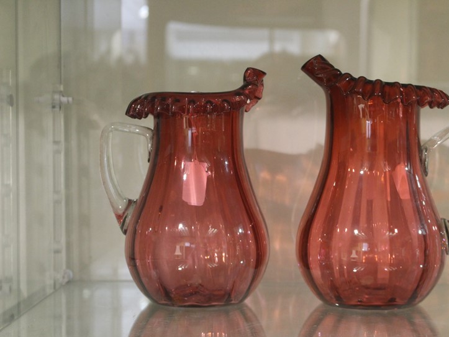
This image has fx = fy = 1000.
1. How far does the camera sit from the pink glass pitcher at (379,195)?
33.3 in.
